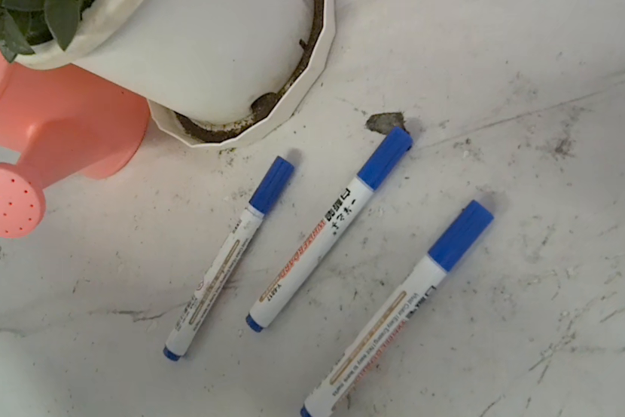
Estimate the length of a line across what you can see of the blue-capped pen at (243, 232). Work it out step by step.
Real size ≈ 13.9 cm
Opposite edges: (168, 357), (287, 160)
Size in pixels = √((287 - 168)² + (357 - 160)²) = 230 px
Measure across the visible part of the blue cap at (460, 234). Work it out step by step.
Real size ≈ 3.4 cm
Opposite edges: (436, 264), (484, 207)
Size in pixels = √((484 - 436)² + (264 - 207)²) = 75 px
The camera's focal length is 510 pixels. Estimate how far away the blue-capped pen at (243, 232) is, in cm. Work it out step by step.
Distance from the camera = focal length × real size / size in pixels = 510 × 13.9 / 230 = 30.8 cm
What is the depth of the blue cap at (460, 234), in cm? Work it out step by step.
Distance from the camera = focal length × real size / size in pixels = 510 × 3.4 / 75 = 23.1 cm
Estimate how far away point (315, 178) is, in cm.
31.3
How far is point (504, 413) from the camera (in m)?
0.227
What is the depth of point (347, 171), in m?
0.302
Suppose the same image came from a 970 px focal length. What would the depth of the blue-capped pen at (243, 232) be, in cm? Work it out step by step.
Distance from the camera = focal length × real size / size in pixels = 970 × 13.9 / 230 = 58.6 cm
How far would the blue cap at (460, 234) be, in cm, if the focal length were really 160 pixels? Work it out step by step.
Distance from the camera = focal length × real size / size in pixels = 160 × 3.4 / 75 = 7.3 cm
